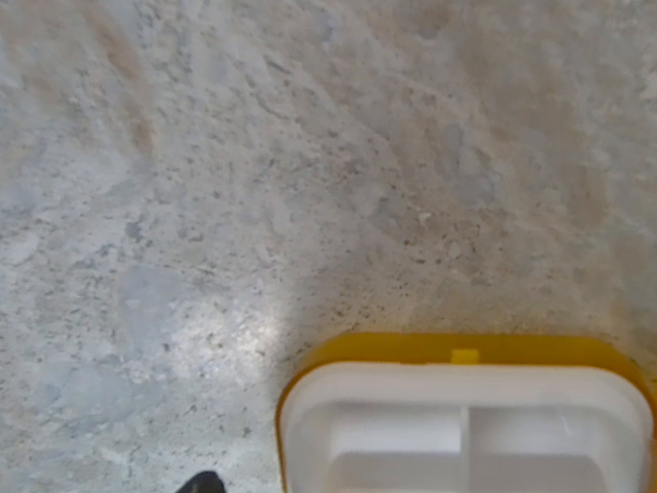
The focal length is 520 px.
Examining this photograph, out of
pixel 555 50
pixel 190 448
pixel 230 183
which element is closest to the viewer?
pixel 555 50

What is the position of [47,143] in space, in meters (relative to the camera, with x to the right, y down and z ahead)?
(-0.051, -0.019, 0.112)

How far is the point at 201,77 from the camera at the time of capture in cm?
9.9

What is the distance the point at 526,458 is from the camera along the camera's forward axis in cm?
9.6

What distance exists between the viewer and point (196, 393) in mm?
124

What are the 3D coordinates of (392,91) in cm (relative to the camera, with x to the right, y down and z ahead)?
(1.2, -2.6, 9.0)

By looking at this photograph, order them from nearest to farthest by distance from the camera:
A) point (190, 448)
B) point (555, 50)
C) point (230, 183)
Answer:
point (555, 50) < point (230, 183) < point (190, 448)

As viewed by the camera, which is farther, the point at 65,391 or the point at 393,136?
the point at 65,391

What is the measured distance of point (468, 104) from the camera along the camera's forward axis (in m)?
0.087

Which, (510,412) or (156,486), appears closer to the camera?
(510,412)

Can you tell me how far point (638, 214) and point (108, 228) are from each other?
0.103 metres

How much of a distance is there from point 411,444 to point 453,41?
0.230 feet

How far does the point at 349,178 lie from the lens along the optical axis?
9.8 centimetres

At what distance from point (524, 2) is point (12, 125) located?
9.7 centimetres

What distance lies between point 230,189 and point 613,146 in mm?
72

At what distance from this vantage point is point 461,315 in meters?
0.101

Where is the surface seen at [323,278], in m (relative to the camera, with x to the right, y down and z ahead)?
(0.000, 0.006, 0.106)

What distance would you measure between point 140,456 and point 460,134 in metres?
0.099

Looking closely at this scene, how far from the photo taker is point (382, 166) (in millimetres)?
96

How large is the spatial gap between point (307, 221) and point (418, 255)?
0.022 meters

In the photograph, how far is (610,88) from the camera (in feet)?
0.260

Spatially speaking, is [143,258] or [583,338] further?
[143,258]

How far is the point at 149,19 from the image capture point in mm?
98
